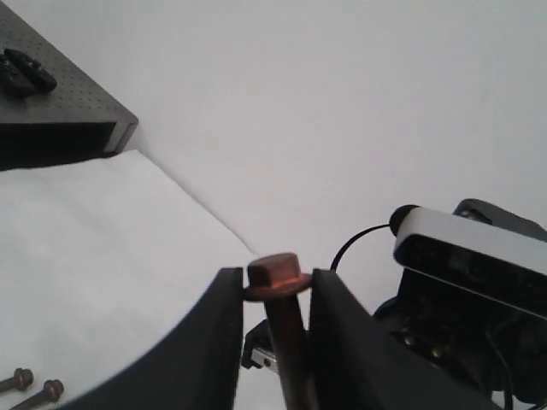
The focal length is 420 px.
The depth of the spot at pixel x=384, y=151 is 70.8 cm.
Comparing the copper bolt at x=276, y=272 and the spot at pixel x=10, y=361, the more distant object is the spot at pixel x=10, y=361.
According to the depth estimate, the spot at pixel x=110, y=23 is 84.0 cm from the camera.
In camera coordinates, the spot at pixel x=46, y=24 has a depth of 89.5 cm.
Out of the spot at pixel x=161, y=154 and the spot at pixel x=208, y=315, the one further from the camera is the spot at pixel x=161, y=154.
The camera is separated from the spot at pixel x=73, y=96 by 76.3 cm.
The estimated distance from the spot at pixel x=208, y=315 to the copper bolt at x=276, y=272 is 2.6 cm.
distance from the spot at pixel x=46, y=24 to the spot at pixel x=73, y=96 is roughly 25.3 cm
